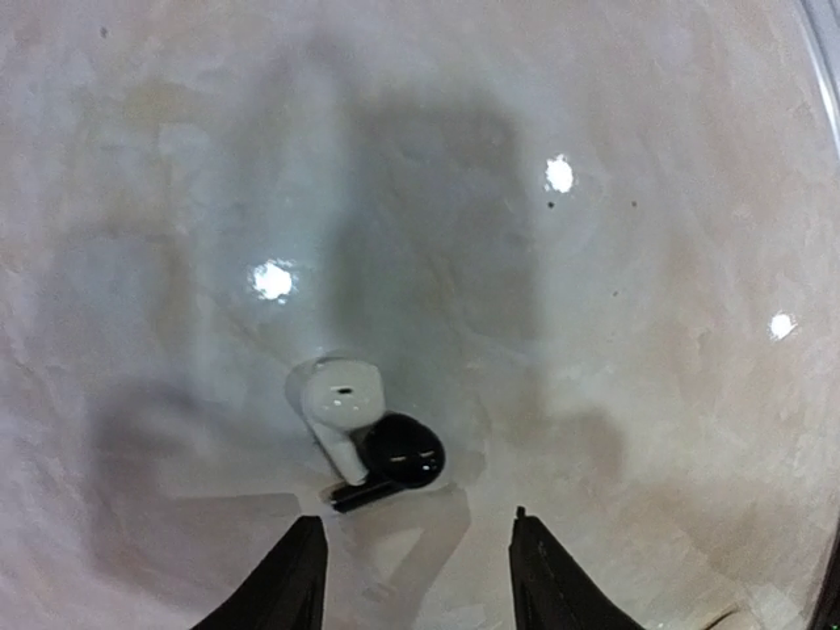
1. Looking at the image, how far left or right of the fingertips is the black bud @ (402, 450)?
left by 0.4cm
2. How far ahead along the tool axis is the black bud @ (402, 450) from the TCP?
1.1cm
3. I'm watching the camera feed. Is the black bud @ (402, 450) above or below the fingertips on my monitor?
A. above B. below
A
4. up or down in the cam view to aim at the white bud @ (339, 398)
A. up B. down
A
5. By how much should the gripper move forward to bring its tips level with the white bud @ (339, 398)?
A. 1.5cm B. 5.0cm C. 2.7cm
A
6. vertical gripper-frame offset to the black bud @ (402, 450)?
up by 1.9cm
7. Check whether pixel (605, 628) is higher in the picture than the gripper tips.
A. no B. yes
A
